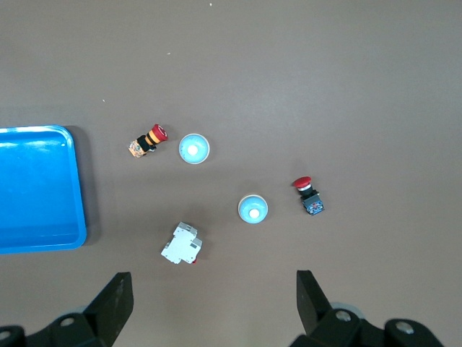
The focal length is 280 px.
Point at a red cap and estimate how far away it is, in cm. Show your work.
Pixel: (157, 130)
Edges: (154, 126), (165, 140)
Apparent span = √((165 − 154)² + (140 − 126)²) = 18 px
Real span ≈ 3.5 cm
Distance = focal length × real span ÷ apparent span = 280 × 3.5 ÷ 18 = 54.4 cm
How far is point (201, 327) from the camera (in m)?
0.659
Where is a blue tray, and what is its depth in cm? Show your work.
Pixel: (42, 218)
Edges: (37, 127), (43, 250)
Apparent span = √((43 − 37)² + (250 − 127)²) = 123 px
Real span ≈ 26.0 cm
Distance = focal length × real span ÷ apparent span = 280 × 26.0 ÷ 123 = 59.2 cm
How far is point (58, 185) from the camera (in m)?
0.603
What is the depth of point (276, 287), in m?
0.646
